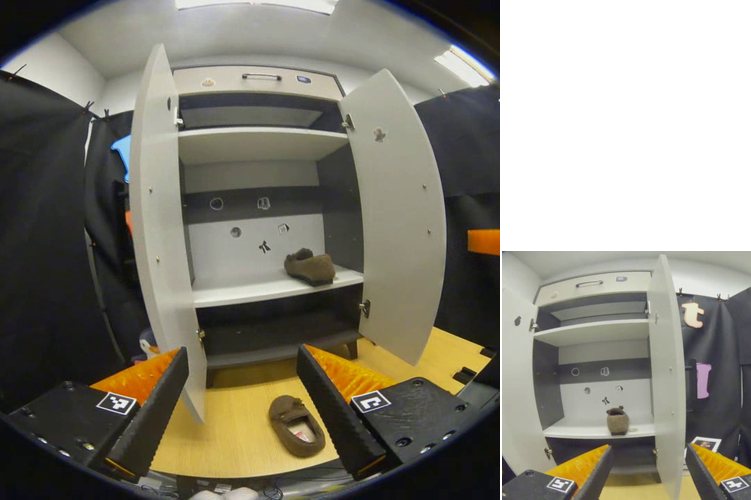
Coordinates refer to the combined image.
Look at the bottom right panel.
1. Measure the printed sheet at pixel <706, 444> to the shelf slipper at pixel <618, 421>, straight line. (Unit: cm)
57.2 centimetres.
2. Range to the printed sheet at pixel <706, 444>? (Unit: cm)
76.6 centimetres.
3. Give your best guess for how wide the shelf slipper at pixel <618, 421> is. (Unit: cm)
8.3 centimetres.
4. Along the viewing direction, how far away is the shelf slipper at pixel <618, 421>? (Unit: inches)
19.9 inches.
